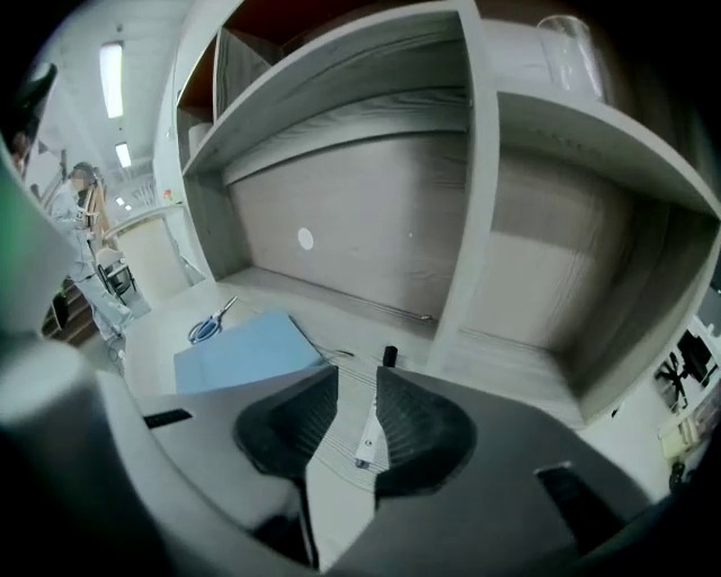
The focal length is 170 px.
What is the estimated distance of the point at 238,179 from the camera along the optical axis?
361 millimetres

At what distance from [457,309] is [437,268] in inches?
5.60

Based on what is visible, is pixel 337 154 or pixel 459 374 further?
pixel 337 154

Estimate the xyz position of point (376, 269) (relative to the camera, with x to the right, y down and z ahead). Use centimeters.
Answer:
(3.3, -2.6, 30.0)

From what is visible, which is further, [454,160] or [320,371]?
[454,160]

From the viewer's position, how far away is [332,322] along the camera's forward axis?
0.29 m

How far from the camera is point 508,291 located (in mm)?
193

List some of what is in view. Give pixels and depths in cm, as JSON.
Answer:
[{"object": "notebook", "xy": [248, 352], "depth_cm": 21.8}, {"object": "marker", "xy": [368, 424], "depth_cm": 15.1}]

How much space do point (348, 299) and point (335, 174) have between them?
23.4 cm

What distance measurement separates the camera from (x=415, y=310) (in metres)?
0.30

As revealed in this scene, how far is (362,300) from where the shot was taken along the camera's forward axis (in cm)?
34.5

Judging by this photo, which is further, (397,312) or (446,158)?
(397,312)

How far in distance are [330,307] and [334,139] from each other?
11.33 inches

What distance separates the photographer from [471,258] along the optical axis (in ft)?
0.30

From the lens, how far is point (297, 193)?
11.91 inches

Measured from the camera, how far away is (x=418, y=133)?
0.528 ft

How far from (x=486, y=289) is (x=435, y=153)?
19.4 cm

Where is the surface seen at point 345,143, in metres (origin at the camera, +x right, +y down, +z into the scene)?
(-0.019, -0.210, 0.210)
